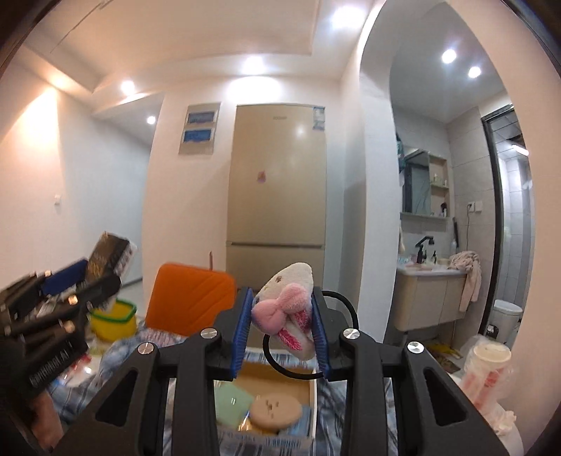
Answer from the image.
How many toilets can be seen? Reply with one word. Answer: One
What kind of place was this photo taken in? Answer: It was taken inside a home with white walls, with a bathroom area visible on the right.
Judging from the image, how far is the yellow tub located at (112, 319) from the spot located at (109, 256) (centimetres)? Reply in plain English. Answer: I get 39.7 cm.
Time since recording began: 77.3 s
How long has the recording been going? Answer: 77.3 seconds
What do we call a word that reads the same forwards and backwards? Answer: A word that reads the same in both directions is called a palindrome.
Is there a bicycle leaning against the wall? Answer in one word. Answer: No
